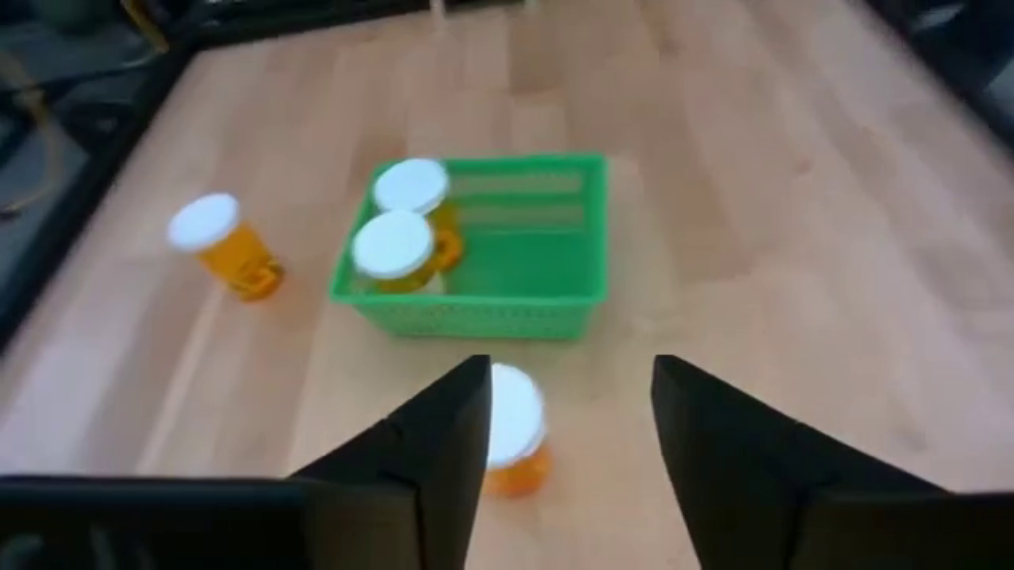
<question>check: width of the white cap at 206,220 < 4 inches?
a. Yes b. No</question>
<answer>a</answer>
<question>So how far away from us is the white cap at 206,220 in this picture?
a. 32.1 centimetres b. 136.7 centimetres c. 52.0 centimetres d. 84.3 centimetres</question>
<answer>a</answer>
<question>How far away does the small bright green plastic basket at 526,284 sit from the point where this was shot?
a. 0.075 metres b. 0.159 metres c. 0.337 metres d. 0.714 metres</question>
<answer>c</answer>
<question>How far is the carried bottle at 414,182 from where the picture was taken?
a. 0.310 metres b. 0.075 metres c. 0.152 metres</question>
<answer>a</answer>
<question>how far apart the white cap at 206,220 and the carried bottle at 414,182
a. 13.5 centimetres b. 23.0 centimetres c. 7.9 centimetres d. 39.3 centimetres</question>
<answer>a</answer>
